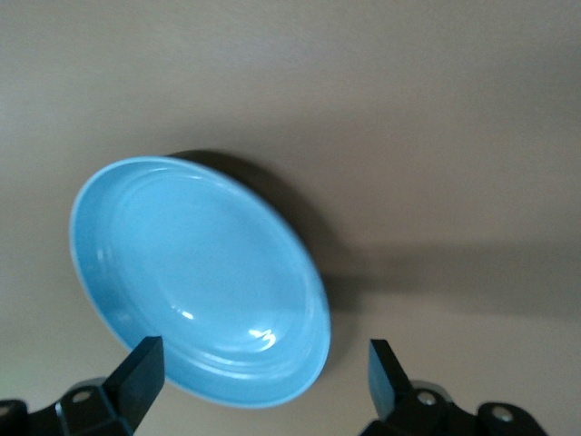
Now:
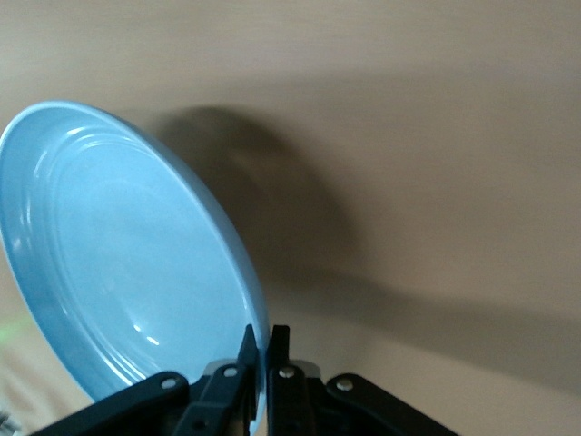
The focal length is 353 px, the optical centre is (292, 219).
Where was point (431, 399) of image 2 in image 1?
[373, 321]
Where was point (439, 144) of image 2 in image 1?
[327, 115]
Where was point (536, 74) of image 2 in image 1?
[374, 55]
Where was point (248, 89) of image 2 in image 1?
[182, 100]
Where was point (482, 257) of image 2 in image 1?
[376, 192]
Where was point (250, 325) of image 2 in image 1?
on the gripper
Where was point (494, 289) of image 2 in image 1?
[391, 215]
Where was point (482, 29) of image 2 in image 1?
[334, 31]
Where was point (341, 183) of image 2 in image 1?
[266, 160]
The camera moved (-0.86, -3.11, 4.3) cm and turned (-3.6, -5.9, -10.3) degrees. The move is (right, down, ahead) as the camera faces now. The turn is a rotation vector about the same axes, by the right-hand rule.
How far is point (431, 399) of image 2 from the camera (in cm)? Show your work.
Same point in image 1: (373, 321)
Lens distortion: small
Without the rotation = (373, 321) rotated by (3.6, 5.9, 10.3) degrees = (392, 316)
Disparity in y = 316 − 399 = -83 px
Pixels from centre = 316 − 219 = 97 px
Depth = (focal length × move down − pixels from centre × move ahead) / disparity = (353 × (-3.11) − 97 × 4.3) / (-83) = (-1097.83 − 417.1) / (-83) = -1514.93 / (-83) = 18.3 cm
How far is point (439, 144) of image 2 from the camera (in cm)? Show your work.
Same point in image 1: (327, 115)
Lens distortion: small
Without the rotation = (327, 115) rotated by (3.6, 5.9, 10.3) degrees = (386, 100)
Disparity in x = 386 − 439 = -53 px
Pixels from centre = 386 − 292 = 94 px
Depth = (focal length × move right − pixels from centre × move ahead) / disparity = (353 × (-0.86) − 94 × 4.3) / (-53) = (-303.58 − 404.2) / (-53) = -707.78 / (-53) = 13.4 cm
